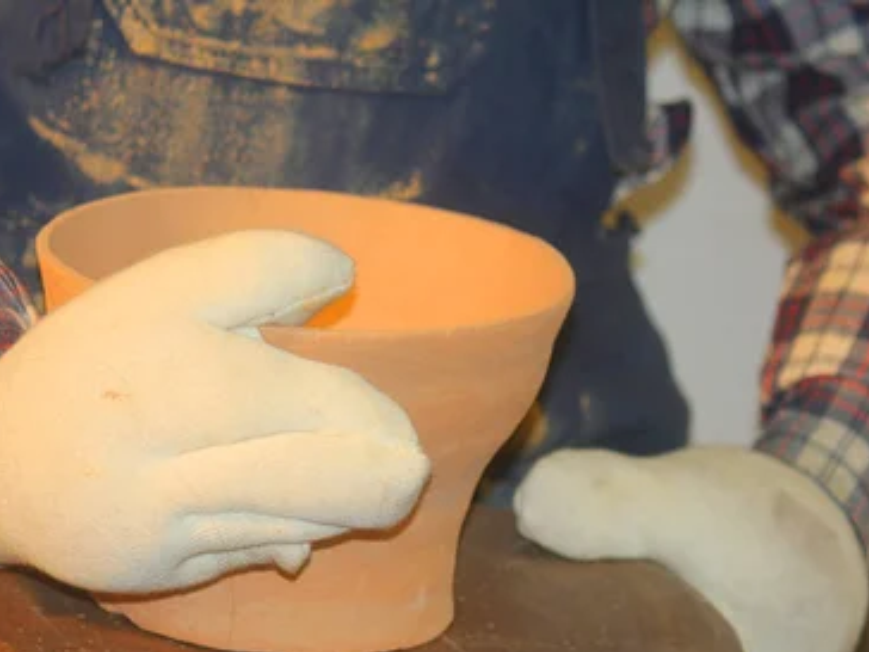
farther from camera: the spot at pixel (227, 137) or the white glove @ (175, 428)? spot at pixel (227, 137)
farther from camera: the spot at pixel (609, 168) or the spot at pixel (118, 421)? spot at pixel (609, 168)
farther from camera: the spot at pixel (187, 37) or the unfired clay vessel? spot at pixel (187, 37)
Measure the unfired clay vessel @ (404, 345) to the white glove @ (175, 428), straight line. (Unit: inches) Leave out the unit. 3.9
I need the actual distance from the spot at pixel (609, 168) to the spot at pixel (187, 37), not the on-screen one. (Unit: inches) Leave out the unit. 9.3
